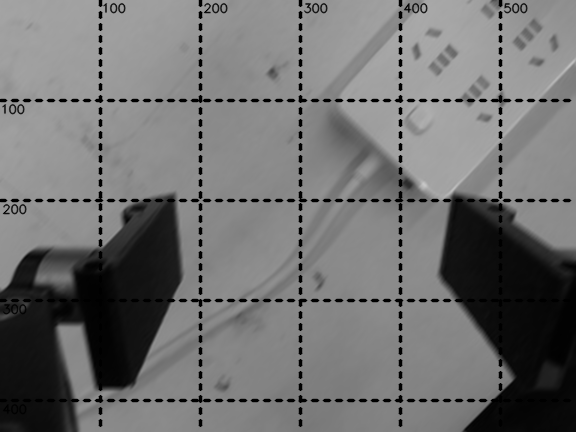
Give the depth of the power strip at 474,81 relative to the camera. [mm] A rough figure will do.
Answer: 219 millimetres
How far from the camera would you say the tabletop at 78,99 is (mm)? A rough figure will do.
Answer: 239 millimetres
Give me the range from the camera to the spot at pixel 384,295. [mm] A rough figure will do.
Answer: 255 millimetres
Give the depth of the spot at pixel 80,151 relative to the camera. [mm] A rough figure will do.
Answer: 241 millimetres
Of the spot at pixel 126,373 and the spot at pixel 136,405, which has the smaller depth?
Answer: the spot at pixel 126,373
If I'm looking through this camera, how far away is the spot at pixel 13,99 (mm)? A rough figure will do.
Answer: 238 millimetres
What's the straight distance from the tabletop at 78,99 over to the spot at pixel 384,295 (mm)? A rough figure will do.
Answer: 231 millimetres
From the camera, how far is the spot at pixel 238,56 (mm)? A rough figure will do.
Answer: 242 millimetres
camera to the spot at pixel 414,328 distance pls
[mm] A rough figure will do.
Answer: 257 millimetres
